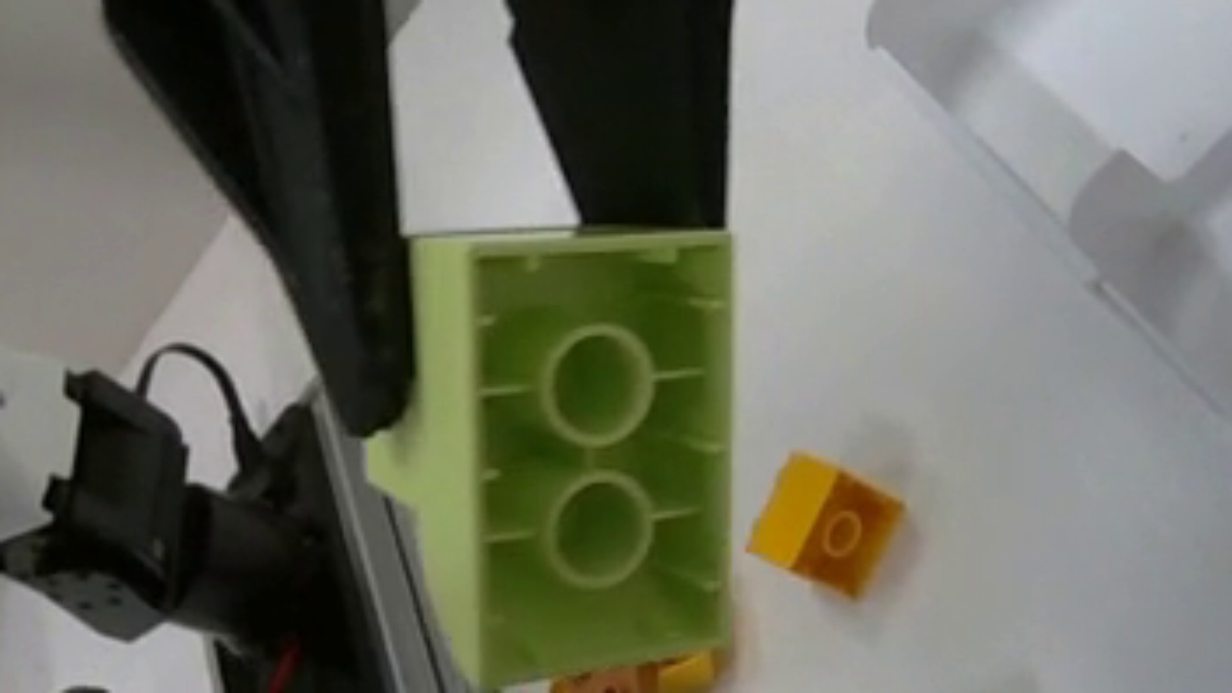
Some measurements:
the green brick at (554, 456) real width (centimeters):
4.4
the green brick at (554, 456) depth from viewpoint (centimeters):
15.0
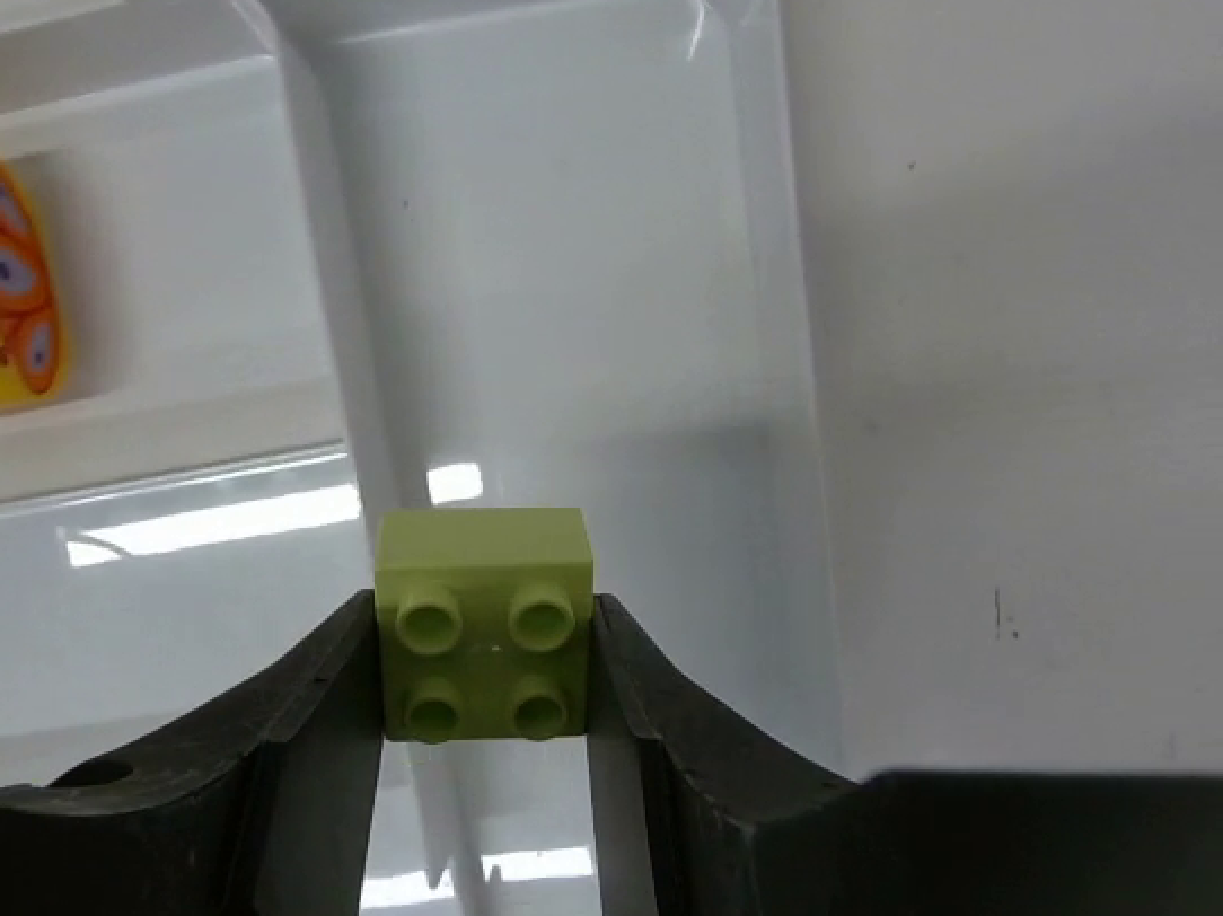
the pale green lego at (484, 587) real width (centimeters):
3.0
the pale green lego at (484, 587) depth from viewpoint (centimeters):
12.6
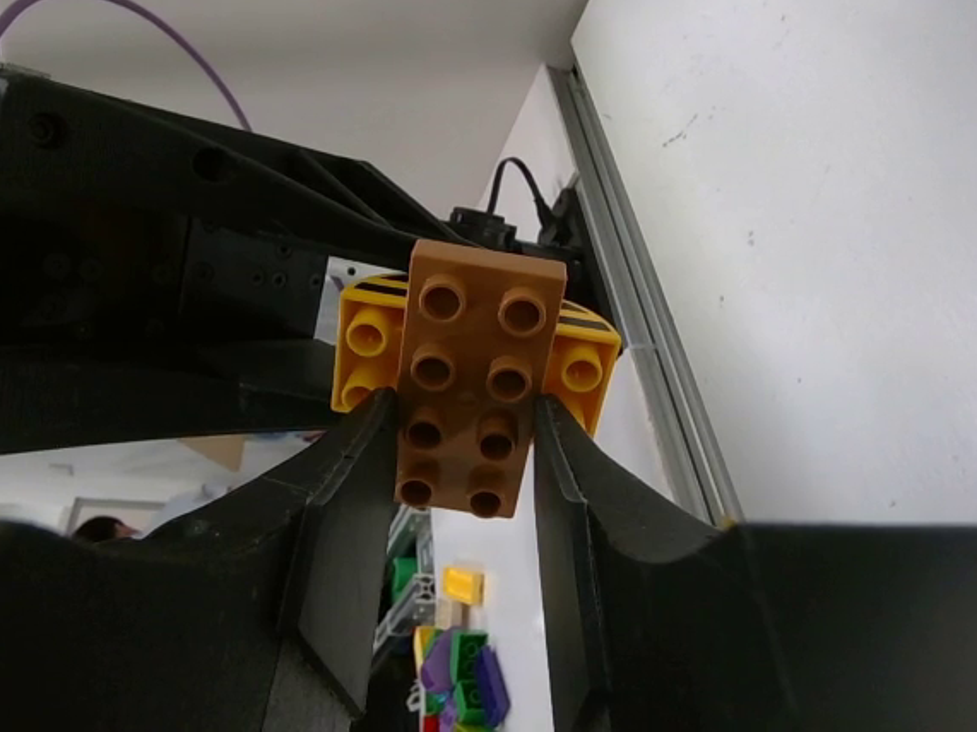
the orange-brown brick at (483, 308) real width (centimeters):
3.0
the orange-brown brick at (483, 308) depth from viewpoint (centimeters):
13.7
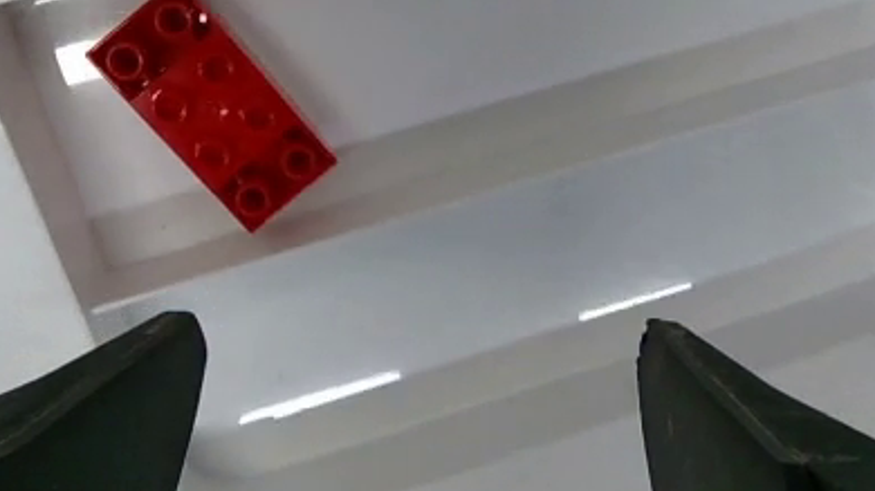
the red lego at (171, 59) real width (centimeters):
3.1
the red lego at (171, 59) depth from viewpoint (centimeters):
22.8
